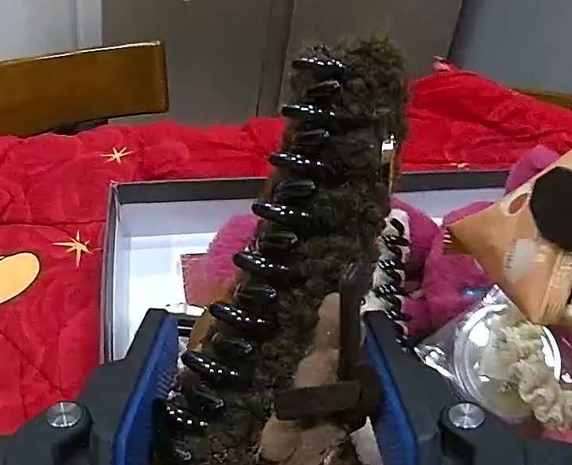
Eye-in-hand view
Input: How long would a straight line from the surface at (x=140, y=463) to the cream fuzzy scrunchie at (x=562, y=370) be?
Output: 17.6 cm
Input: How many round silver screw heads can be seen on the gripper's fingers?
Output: There are two round silver screw heads.
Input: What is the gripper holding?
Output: a fuzzy dark brown item with shiny black prongs
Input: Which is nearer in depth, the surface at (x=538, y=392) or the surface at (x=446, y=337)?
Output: the surface at (x=538, y=392)
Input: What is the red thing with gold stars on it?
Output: a red cloth
